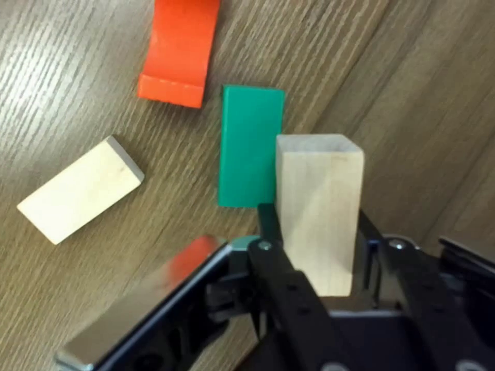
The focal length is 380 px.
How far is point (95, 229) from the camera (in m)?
0.222
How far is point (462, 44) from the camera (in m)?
0.210
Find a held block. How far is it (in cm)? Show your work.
Location: (320, 200)
Opposite edges: (278, 215), (358, 215)
Span in the image = 358 - 278 = 80 px
Actual span ≈ 3.2 cm
Distance = focal length * actual span / span in the image = 380 * 3.2 / 80 = 15.2 cm
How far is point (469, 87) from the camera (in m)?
0.218
